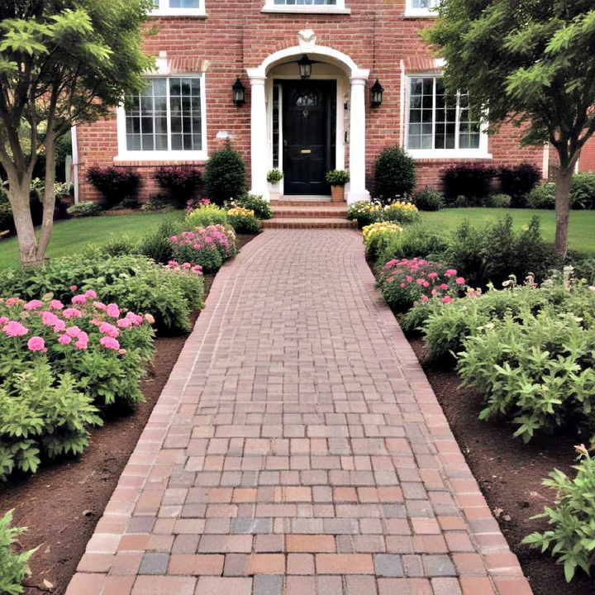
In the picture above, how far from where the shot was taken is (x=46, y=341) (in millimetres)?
4684

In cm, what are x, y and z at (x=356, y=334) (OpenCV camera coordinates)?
(59, 37, 649)

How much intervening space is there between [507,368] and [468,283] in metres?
3.73

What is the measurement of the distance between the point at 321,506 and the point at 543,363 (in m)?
1.70

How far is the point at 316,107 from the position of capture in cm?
1634

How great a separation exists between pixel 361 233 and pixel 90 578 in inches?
426

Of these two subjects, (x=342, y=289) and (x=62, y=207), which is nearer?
(x=342, y=289)

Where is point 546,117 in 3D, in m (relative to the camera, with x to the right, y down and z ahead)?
(3.05, -2.20, 7.98)

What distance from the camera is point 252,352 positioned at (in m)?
5.94

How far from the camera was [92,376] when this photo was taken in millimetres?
4336

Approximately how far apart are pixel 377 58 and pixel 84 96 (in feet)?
30.4

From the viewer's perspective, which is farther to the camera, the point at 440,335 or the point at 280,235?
the point at 280,235

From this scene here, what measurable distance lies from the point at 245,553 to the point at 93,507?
3.11 feet

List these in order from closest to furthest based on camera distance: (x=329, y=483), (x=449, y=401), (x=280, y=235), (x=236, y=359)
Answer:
(x=329, y=483) → (x=449, y=401) → (x=236, y=359) → (x=280, y=235)

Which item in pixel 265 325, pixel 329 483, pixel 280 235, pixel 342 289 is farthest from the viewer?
pixel 280 235

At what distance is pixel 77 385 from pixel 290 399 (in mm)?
1519

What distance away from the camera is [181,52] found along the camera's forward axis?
50.6ft

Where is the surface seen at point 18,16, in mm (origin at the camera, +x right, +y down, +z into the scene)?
(-2808, -2833, 6562)

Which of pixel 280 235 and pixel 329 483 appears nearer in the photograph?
pixel 329 483

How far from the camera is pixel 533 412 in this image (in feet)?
12.8

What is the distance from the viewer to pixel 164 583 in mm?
2822

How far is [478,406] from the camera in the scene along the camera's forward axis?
15.4ft

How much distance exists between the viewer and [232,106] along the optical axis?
51.2 ft
